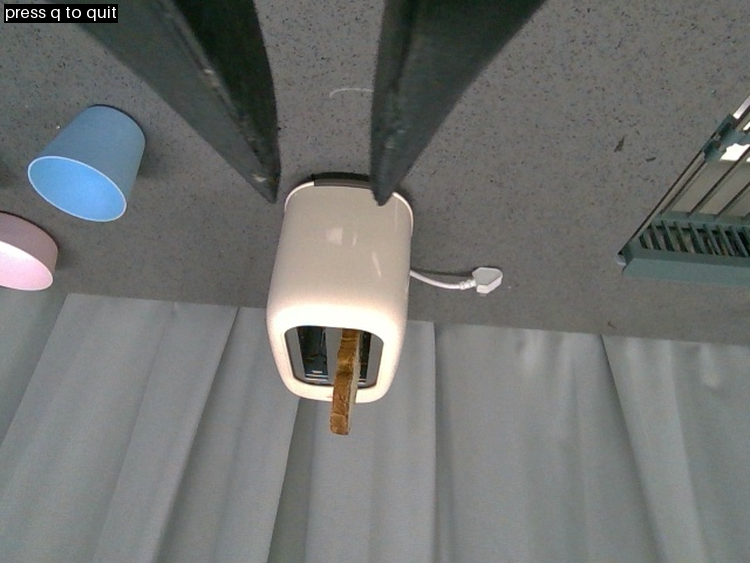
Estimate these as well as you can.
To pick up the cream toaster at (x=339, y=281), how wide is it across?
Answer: Best guess: 12.2 cm.
